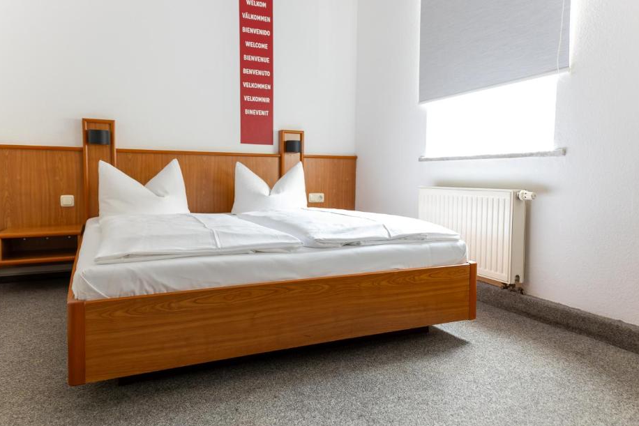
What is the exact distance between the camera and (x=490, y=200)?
265cm

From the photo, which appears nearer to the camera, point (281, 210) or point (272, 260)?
point (272, 260)

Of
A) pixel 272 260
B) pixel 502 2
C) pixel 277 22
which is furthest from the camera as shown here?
pixel 277 22

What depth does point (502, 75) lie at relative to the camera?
2700mm

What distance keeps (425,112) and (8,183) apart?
322 centimetres

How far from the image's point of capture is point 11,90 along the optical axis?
3.12 m

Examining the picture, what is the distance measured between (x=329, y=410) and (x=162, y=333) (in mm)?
664

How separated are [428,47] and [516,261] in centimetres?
181

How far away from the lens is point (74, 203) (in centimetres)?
332

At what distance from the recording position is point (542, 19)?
2418 mm

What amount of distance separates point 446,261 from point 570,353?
0.69 metres

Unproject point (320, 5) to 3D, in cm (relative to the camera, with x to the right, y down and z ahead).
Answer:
(1, -202, 414)

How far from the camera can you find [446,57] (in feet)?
10.4

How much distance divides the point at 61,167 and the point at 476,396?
3229 mm

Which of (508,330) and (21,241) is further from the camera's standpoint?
(21,241)

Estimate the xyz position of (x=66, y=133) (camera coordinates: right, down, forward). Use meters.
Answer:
(-1.95, -0.61, 3.29)

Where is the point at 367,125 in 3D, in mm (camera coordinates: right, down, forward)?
(474, -873, 4229)

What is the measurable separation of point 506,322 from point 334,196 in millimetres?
2279

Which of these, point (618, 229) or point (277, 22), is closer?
point (618, 229)

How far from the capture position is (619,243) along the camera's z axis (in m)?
2.11

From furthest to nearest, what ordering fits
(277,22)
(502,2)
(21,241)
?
1. (277,22)
2. (21,241)
3. (502,2)

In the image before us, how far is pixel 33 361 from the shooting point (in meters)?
1.87

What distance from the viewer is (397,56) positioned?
376 cm
